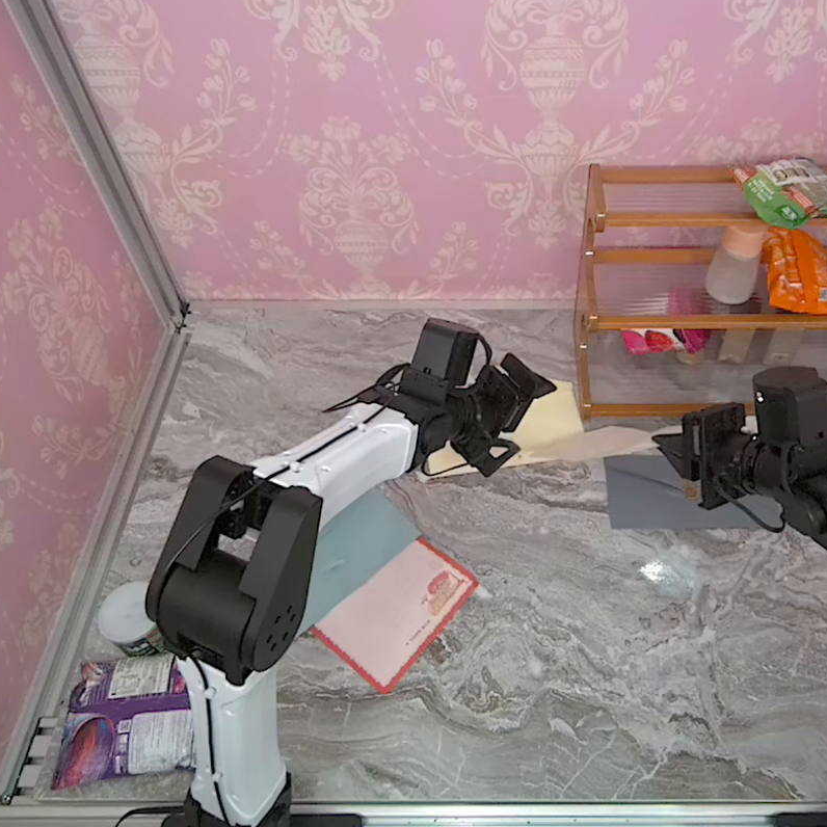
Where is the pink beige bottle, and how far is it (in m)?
(731, 273), 1.000 m
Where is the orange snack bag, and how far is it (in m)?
(801, 277), 1.002 m
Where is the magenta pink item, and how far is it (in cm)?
(635, 340), 110.6 cm
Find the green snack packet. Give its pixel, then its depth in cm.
(791, 190), 89.2 cm
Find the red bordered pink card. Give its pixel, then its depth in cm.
(418, 593), 93.0 cm
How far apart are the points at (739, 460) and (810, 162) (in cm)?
43.3
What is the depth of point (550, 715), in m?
0.839
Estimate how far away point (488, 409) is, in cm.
84.6
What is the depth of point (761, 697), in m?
0.853
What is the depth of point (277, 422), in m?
1.090
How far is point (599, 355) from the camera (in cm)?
117.0
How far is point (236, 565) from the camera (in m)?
0.541
